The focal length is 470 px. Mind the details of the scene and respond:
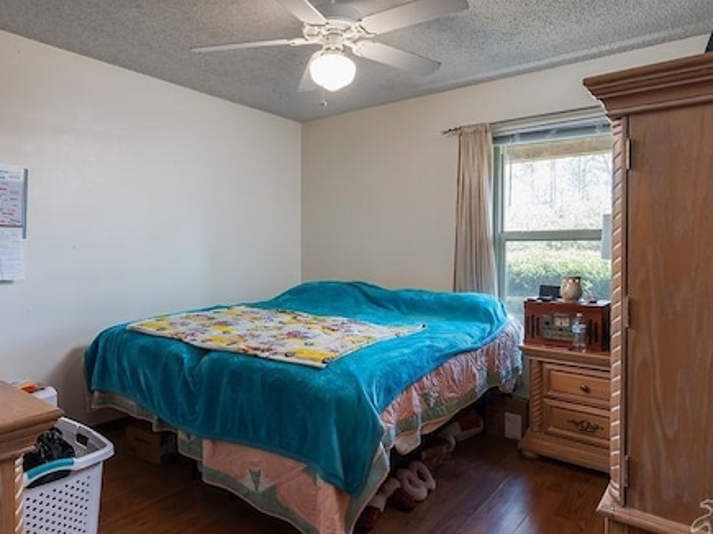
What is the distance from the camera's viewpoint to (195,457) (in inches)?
84.6

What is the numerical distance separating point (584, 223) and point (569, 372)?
1034 millimetres

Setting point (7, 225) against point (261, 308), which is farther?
point (261, 308)

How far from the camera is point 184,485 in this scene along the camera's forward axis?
7.92 feet

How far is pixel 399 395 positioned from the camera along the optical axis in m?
1.96

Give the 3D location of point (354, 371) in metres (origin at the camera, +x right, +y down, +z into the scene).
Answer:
(-0.01, 0.41, 1.84)

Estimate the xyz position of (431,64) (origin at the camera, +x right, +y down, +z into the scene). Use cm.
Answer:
(38, -102, 231)

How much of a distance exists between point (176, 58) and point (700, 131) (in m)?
2.96

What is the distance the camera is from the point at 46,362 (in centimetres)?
284

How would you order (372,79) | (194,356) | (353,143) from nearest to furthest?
1. (194,356)
2. (372,79)
3. (353,143)

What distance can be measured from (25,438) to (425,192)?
330 cm

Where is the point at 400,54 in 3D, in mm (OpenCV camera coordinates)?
(211, -1016, 2204)

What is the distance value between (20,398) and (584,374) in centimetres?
259

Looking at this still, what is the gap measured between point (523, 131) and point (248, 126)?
7.41ft

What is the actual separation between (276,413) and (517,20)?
7.58ft

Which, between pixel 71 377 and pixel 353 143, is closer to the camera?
pixel 71 377

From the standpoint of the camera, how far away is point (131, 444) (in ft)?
9.08

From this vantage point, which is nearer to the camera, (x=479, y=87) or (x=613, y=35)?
(x=613, y=35)

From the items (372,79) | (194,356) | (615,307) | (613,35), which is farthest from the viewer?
(372,79)

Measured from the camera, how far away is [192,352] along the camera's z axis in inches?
89.1

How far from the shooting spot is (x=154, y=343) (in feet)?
7.99

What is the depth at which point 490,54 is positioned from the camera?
292cm

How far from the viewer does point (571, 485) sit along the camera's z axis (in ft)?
8.10
